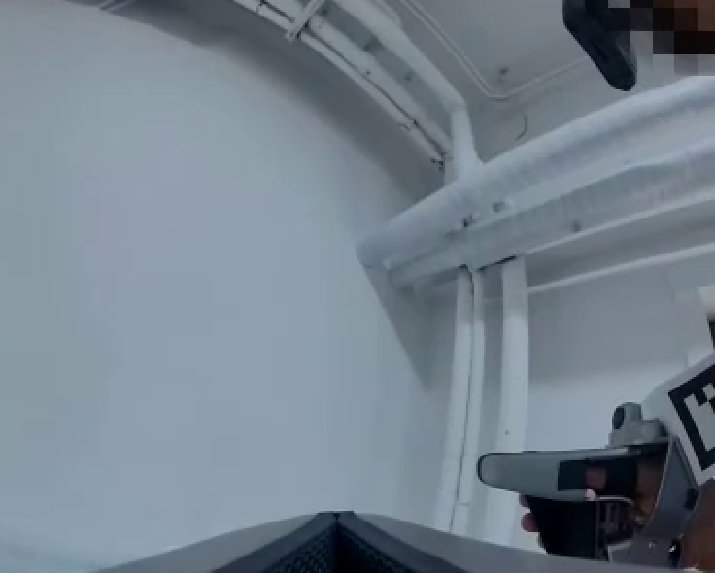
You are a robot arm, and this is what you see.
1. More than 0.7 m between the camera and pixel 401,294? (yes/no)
Yes
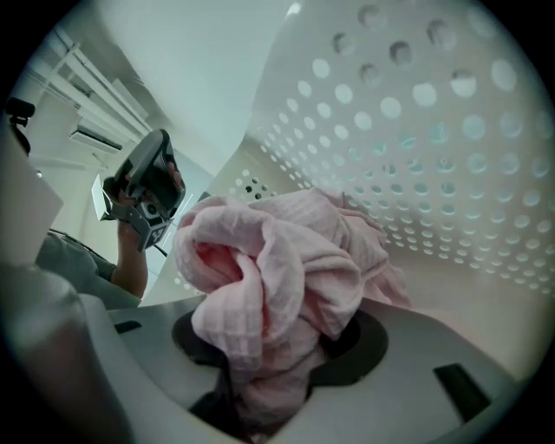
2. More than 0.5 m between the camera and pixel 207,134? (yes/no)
Yes
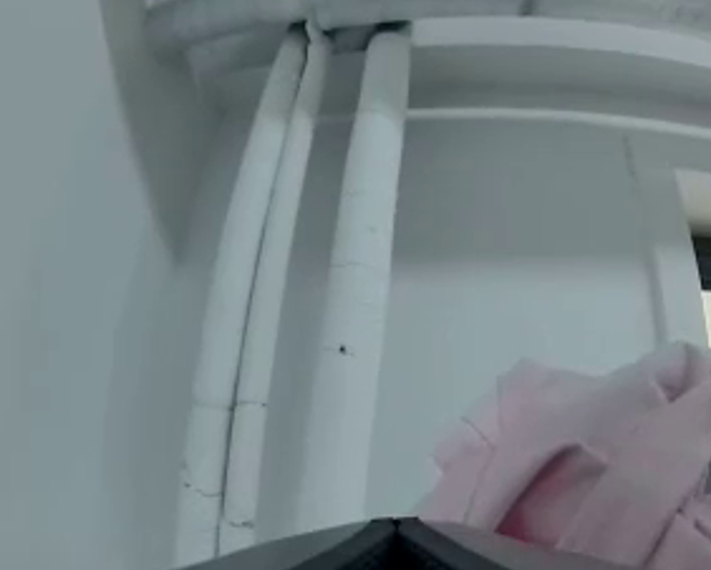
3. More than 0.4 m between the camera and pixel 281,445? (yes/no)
Yes
